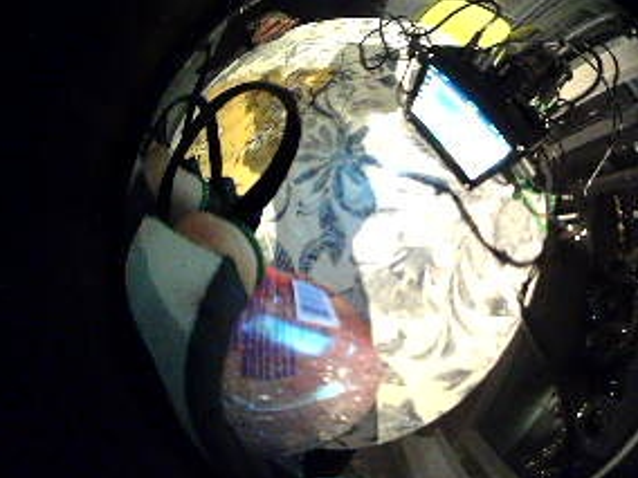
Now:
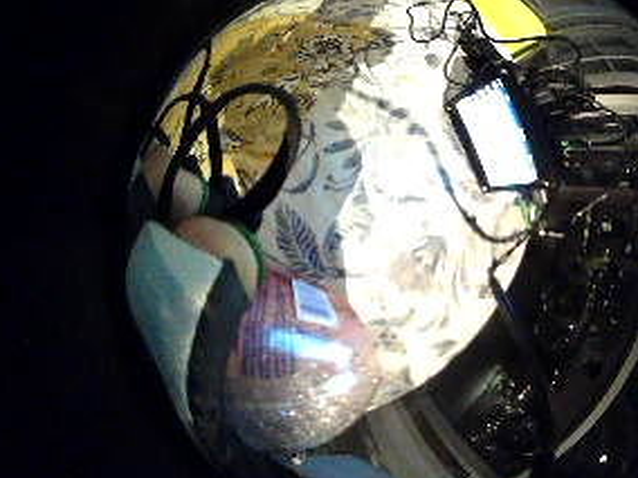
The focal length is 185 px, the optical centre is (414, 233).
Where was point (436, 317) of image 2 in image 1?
[435, 342]
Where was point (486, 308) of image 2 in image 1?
[504, 328]
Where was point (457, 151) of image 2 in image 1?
[426, 154]
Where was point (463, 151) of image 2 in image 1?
[434, 153]
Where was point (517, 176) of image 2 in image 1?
[491, 155]
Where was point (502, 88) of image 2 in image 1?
[436, 72]
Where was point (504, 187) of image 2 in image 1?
[484, 175]
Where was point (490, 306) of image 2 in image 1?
[510, 325]
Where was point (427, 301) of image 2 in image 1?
[419, 323]
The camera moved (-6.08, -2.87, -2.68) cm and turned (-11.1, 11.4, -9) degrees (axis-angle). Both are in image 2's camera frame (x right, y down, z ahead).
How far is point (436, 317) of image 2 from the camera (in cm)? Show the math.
Match in image 1: (435, 342)
Lens distortion: too large to triangulate
Depth ≈ 23.3 cm
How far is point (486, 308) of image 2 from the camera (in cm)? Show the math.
Match in image 1: (504, 328)
Lens distortion: too large to triangulate
Depth ≈ 27.6 cm
